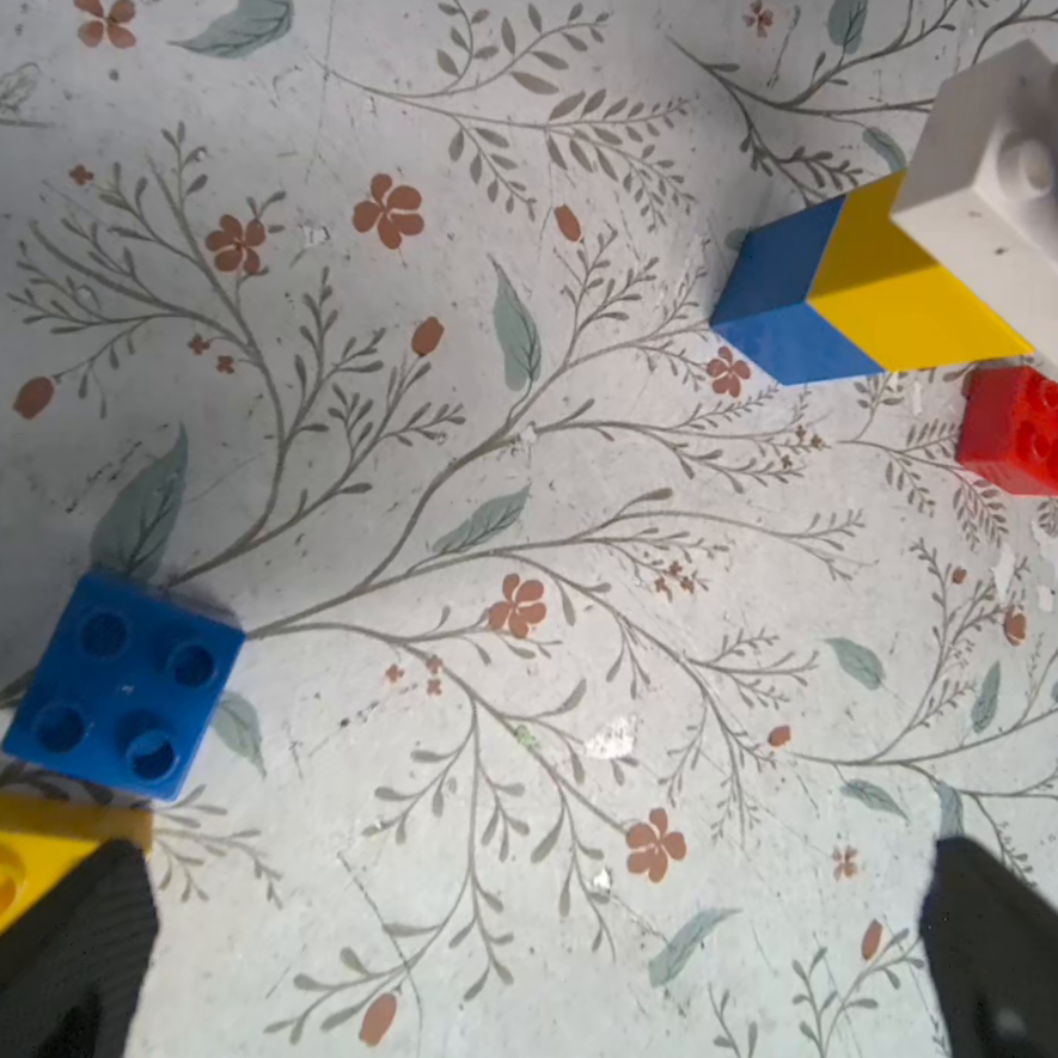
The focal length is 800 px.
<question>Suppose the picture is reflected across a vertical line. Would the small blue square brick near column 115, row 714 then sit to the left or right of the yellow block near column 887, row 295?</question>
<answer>right</answer>
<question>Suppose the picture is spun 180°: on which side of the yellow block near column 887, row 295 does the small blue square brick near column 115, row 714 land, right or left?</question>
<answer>right</answer>
